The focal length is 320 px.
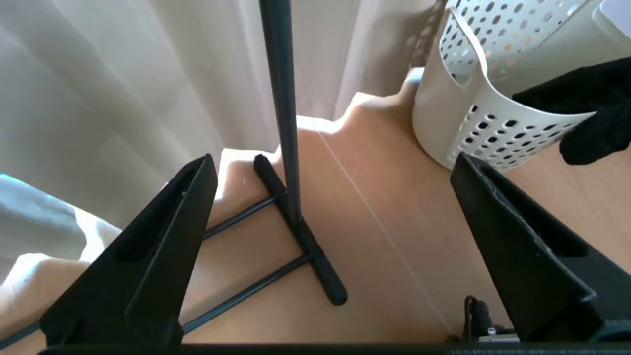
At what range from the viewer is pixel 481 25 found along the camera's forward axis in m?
0.804

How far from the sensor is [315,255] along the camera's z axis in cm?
73.7

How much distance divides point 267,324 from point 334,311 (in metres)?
0.149

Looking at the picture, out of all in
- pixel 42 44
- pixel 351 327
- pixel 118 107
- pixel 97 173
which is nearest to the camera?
pixel 42 44

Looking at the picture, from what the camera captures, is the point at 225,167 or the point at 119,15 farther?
the point at 225,167

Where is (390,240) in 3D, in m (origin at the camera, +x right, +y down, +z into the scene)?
(0.189, 0.149, 0.784)

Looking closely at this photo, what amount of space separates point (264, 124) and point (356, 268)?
0.391m

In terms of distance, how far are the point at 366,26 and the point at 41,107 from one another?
22.26 inches

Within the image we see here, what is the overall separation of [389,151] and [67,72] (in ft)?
2.335

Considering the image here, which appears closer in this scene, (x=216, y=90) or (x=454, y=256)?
(x=216, y=90)

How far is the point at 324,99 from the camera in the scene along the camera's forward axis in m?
0.795

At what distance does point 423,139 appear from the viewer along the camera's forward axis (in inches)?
33.31

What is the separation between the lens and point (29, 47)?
15.07 inches

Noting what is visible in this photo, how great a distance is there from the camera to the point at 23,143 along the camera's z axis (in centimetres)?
44.7

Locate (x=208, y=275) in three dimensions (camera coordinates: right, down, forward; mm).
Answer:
(-241, 223, 742)

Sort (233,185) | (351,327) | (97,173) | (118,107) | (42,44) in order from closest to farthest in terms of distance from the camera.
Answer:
(42,44), (118,107), (97,173), (351,327), (233,185)

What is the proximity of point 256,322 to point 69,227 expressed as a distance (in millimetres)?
455

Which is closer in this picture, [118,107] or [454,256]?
[118,107]

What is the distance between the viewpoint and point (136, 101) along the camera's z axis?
470 millimetres

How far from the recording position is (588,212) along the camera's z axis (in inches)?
32.24

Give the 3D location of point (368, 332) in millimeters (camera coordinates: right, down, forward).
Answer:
(120, 334, 698)

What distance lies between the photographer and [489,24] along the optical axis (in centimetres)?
80.3

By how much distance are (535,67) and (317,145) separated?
60.5cm
